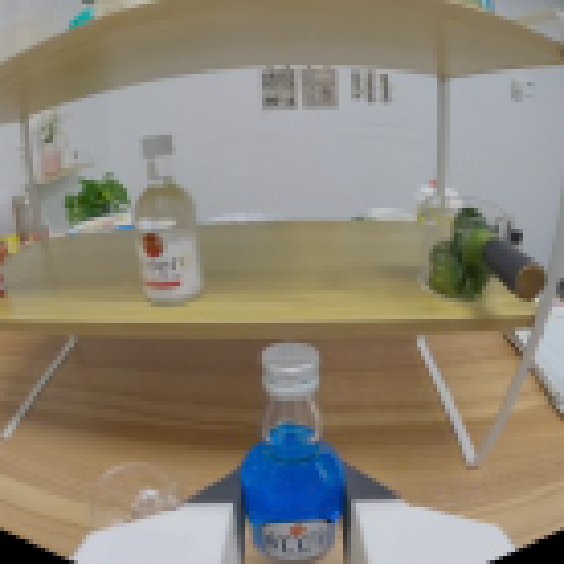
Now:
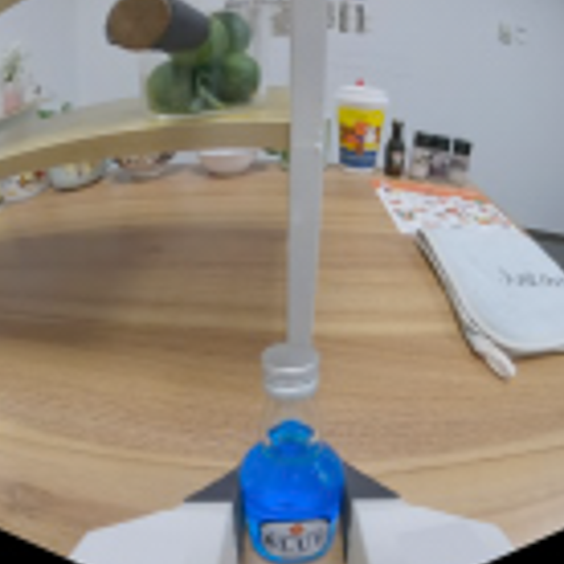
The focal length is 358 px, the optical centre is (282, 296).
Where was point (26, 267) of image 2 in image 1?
[170, 369]
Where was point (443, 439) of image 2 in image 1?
[555, 473]
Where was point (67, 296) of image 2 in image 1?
[243, 402]
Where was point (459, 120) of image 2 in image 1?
[479, 183]
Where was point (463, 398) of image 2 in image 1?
[561, 446]
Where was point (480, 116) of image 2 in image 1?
[498, 177]
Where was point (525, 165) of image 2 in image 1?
[540, 219]
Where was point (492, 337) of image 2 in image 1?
out of view
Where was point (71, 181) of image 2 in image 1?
hidden
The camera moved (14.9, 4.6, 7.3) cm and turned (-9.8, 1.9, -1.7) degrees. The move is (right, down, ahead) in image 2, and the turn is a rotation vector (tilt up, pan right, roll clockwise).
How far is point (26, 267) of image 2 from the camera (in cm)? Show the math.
Match in image 1: (170, 369)
Lens distortion: too large to triangulate
Depth ≈ 33.6 cm
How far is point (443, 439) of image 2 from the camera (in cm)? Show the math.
Match in image 1: (555, 473)
Lens distortion: too large to triangulate
Depth ≈ 18.8 cm
